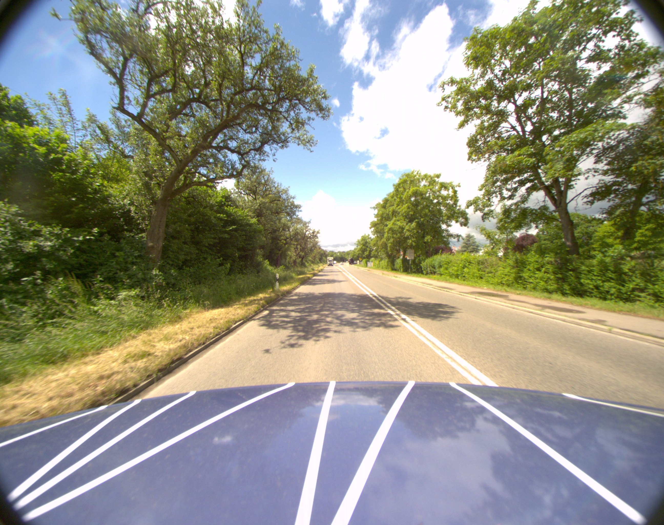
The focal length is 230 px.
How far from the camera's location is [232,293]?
1077cm

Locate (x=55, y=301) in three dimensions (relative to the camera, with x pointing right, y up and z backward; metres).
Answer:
(-6.41, -0.84, -5.39)

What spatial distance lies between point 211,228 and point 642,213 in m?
19.0

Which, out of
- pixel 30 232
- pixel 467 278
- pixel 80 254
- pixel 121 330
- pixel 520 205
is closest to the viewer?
pixel 121 330

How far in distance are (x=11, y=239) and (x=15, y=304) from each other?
185 cm

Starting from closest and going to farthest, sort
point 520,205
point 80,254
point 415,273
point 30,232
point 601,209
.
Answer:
point 30,232, point 80,254, point 601,209, point 520,205, point 415,273

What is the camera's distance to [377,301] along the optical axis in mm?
9510

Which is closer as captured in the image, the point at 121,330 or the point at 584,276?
the point at 121,330

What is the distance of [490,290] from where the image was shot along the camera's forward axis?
42.2 ft

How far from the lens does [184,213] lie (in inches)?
463

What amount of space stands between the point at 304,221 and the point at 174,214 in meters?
29.1

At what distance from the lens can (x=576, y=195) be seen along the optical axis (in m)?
10.8

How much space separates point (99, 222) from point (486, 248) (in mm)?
21105

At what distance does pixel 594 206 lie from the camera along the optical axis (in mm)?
10206

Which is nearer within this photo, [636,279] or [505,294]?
[636,279]

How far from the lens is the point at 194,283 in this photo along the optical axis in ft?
35.7

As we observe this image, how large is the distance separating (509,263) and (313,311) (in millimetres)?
11856

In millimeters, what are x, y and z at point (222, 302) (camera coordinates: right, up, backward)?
(-4639, -1574, -9808)

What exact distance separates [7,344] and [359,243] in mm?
67162

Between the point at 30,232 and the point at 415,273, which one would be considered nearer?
the point at 30,232

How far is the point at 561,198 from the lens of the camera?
1045cm

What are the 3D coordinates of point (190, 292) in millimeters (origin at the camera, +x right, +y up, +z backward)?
(-5476, -1041, -8974)

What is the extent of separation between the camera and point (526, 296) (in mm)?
10427
